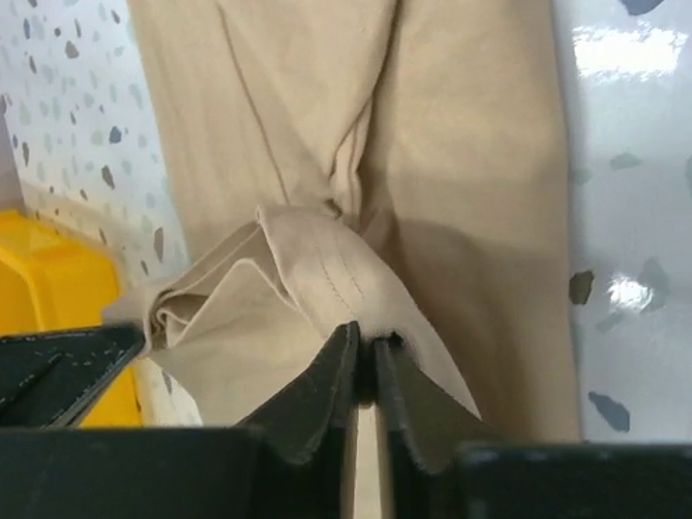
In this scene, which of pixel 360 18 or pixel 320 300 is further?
pixel 360 18

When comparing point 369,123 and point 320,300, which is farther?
point 369,123

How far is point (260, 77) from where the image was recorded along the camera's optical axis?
25.2 cm

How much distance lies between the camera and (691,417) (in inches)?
6.18

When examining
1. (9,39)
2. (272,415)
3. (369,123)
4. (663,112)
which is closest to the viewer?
(272,415)

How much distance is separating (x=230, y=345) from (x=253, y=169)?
0.283 feet

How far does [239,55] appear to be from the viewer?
10.20 inches

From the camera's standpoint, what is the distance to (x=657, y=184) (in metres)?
0.147

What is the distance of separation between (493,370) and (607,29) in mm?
114

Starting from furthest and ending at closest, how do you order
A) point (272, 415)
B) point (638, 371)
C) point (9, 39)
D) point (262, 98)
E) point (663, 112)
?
point (9, 39), point (262, 98), point (638, 371), point (663, 112), point (272, 415)

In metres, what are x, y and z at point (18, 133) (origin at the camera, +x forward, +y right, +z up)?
(0.516, -0.300, 0.116)

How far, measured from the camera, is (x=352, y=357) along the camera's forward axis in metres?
0.113

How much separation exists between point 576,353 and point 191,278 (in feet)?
0.500

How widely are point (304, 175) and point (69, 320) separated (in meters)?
0.270

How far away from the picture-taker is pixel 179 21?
28.6cm

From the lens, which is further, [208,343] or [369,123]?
[208,343]

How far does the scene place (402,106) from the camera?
0.618 feet

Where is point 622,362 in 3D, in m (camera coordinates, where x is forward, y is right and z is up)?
(0.167, 0.087, -0.032)

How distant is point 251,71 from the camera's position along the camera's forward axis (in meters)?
0.255

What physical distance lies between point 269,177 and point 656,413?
0.616 feet

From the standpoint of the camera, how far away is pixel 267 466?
3.5 cm

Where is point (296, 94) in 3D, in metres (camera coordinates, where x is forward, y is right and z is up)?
(0.213, -0.019, 0.064)

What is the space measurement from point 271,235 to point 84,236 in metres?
0.340
